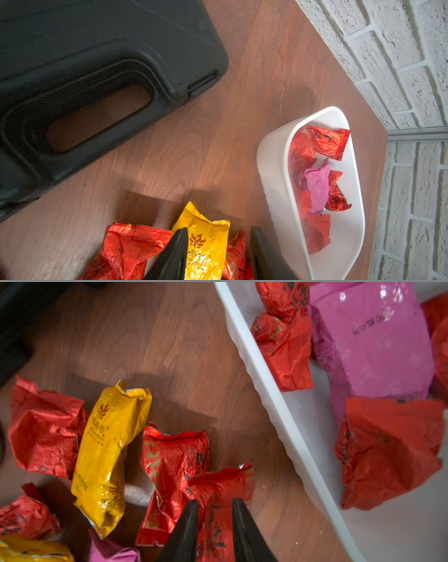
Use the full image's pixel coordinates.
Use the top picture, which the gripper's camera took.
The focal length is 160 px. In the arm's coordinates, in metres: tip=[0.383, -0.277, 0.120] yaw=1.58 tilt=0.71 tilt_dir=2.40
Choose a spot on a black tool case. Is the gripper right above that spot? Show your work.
Black tool case: pixel (96, 48)
Spot straight below the gripper: (175, 191)
Error right in the image ~ -0.067 m
Error up in the image ~ 0.108 m
Image right, in the arm's axes = (cos(yaw), sin(yaw)) = (cos(1.58), sin(1.58)) = (-0.009, 1.000)
Image up, in the arm's axes = (-sin(yaw), cos(yaw)) = (-1.000, -0.009)
Move = error right * image right + error up * image up = -0.067 * (-0.009, 1.000) + 0.108 * (-1.000, -0.009) = (-0.107, -0.068) m
Goal = tip + move = (0.383, -0.277) + (-0.107, -0.068) = (0.276, -0.345) m
Distance to move = sqrt((-0.107)**2 + (-0.068)**2) = 0.127 m
Lined up (within 0.02 m)? 0.127 >= 0.02, so no
